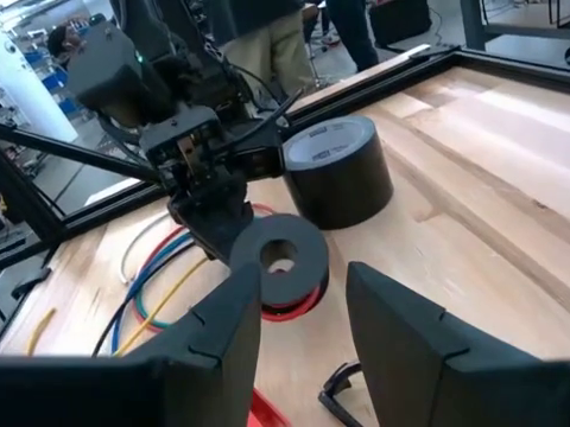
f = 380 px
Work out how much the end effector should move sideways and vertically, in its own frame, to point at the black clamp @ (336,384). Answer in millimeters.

Right: 31 millimeters / down: 132 millimeters.

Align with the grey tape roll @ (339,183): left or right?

Right.

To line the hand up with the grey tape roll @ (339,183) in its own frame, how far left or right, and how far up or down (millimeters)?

Right: 54 millimeters / down: 49 millimeters.

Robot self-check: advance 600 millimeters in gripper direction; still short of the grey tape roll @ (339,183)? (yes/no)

No.

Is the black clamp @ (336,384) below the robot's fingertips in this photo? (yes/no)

Yes.

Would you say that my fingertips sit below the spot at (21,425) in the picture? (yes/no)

No.

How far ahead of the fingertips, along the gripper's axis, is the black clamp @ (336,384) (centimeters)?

9.1 centimeters.

